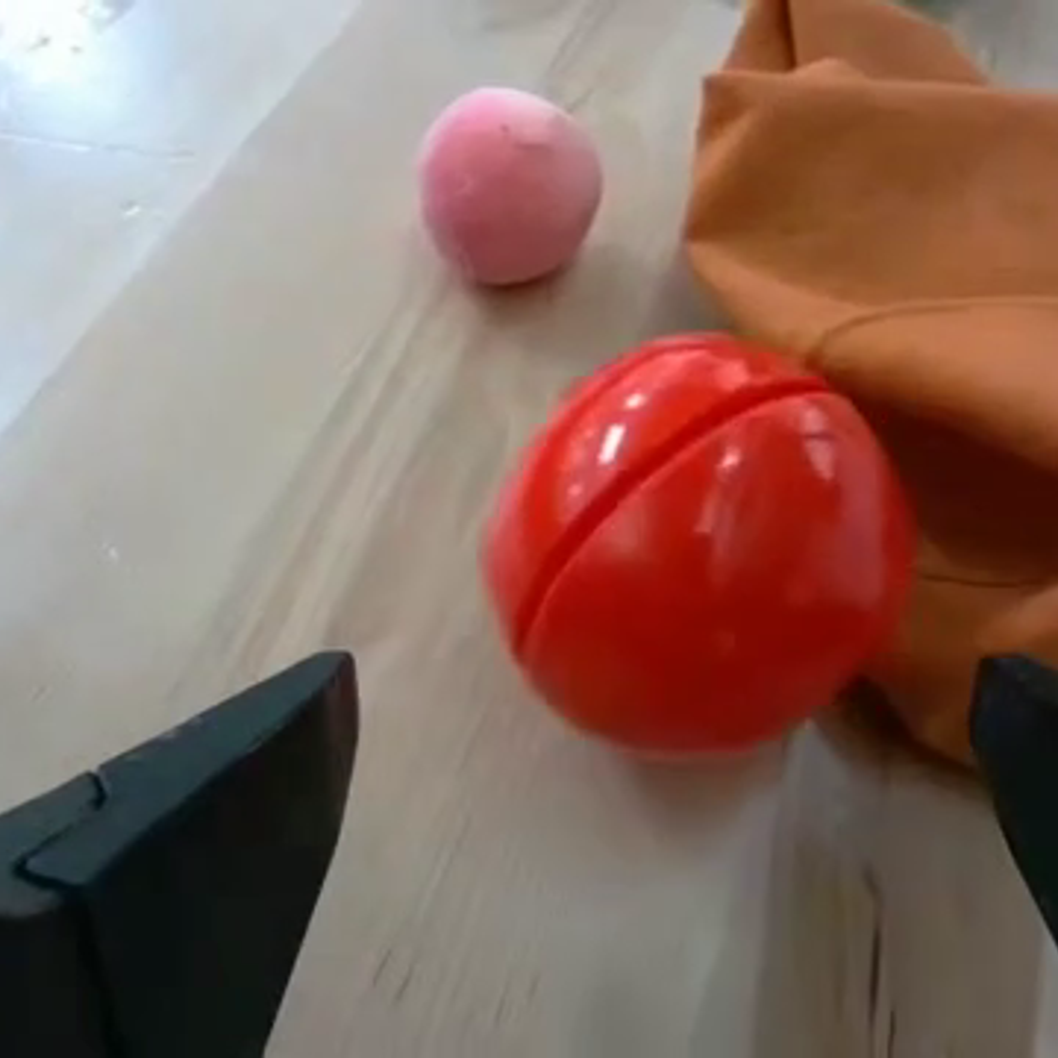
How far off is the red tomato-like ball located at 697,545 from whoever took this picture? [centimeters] 10.5 cm
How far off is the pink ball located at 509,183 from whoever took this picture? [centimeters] 16.2 cm
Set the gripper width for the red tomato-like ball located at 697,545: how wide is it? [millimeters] 52 mm
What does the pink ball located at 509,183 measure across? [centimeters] 3.2 cm
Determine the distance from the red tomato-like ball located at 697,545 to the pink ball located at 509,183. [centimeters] 8.8 cm
